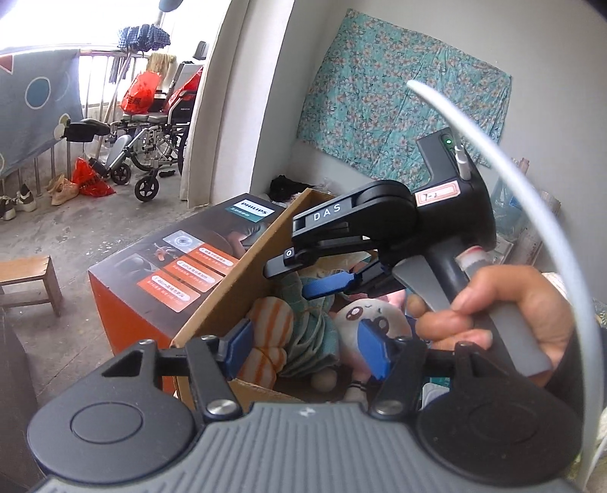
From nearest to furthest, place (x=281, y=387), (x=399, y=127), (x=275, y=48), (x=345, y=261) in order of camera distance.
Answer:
(x=281, y=387), (x=345, y=261), (x=275, y=48), (x=399, y=127)

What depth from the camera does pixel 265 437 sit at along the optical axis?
0.05m

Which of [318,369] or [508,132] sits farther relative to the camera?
[508,132]

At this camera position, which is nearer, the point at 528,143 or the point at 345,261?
the point at 345,261

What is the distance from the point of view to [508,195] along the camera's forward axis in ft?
4.68

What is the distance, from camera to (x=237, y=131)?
5.284 ft

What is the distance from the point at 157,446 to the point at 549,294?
6.88 inches

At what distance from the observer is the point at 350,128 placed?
1779 mm

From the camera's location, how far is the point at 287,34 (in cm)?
125.7

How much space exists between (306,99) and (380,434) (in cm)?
209.0

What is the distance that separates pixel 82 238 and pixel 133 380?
154.7 cm

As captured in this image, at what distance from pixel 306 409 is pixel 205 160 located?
187.8 cm

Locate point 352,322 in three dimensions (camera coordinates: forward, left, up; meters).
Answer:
(0.295, -0.048, -0.065)

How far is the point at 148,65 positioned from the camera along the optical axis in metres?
1.85

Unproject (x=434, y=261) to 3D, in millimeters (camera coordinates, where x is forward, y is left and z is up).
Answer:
(159, -76, -1)

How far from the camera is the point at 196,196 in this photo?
5.756 feet

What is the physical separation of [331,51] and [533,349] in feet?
6.82

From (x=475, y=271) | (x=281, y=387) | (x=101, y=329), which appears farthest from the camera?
(x=101, y=329)

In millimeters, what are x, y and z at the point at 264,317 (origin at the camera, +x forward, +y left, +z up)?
(259, 40, -52)

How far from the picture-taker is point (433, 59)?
1383 mm

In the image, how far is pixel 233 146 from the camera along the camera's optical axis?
166.3 cm

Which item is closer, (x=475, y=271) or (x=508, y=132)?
(x=475, y=271)

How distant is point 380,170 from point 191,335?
1893 mm
